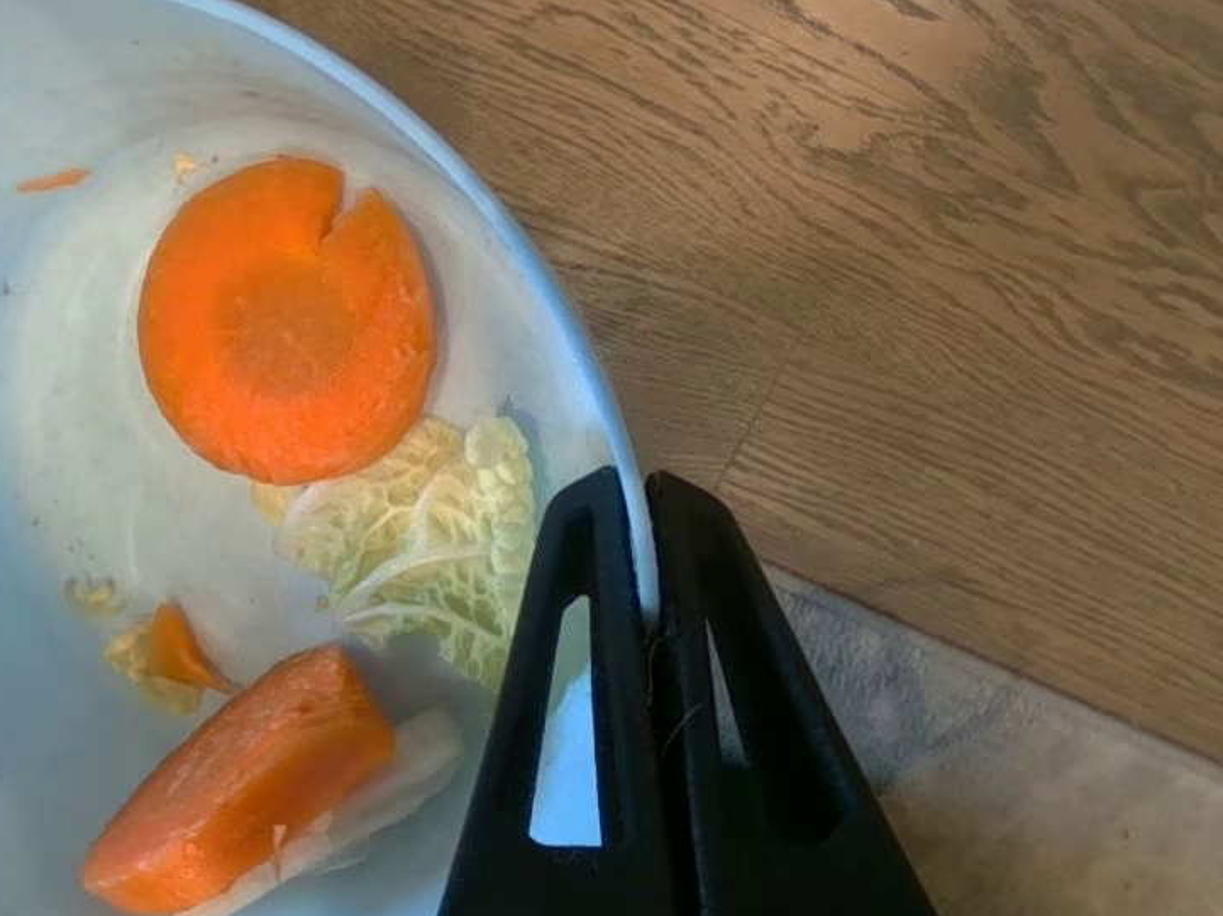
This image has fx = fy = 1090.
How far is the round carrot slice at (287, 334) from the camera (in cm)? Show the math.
Actual size ≈ 4.1 cm
Endpoints: (287, 154), (287, 483)
Size in pixels = 483 − 154 = 329 px
Depth = focal length × actual size ÷ size in pixels = 1090 × 4.1 ÷ 329 = 13.6 cm
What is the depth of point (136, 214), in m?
0.143
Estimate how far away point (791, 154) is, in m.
0.581
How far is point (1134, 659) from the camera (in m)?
0.702
